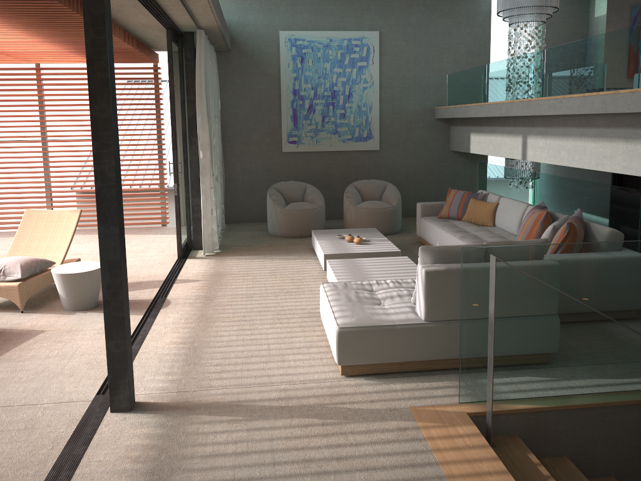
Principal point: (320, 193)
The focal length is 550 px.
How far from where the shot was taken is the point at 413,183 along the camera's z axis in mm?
10006

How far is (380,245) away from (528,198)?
2.86 meters

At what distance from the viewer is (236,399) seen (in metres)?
3.50

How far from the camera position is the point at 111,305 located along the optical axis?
3.28 meters

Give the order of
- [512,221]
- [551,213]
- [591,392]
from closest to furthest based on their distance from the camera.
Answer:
[591,392], [551,213], [512,221]

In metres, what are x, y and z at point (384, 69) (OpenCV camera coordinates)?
(1.11, -2.18, 9.69)

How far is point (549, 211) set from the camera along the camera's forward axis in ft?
19.4

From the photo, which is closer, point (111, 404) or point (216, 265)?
point (111, 404)

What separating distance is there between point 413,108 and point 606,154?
464cm

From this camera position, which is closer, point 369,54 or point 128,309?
point 128,309

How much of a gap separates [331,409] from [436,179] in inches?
282

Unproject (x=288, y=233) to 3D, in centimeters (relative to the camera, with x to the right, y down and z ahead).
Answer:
(-48, 59, 837)

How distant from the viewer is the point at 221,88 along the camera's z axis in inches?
371

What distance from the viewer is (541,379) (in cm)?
345

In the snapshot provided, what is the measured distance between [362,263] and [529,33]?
5.71 m

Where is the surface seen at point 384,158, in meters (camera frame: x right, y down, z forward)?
(1.14, -0.63, 9.88)

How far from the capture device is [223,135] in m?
9.52

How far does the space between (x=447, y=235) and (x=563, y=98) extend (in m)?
2.01

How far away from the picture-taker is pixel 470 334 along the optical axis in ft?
11.0

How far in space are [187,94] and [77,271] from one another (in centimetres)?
305

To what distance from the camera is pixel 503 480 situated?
268 cm

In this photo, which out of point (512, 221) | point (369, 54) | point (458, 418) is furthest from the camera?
point (369, 54)

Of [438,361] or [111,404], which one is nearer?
[111,404]
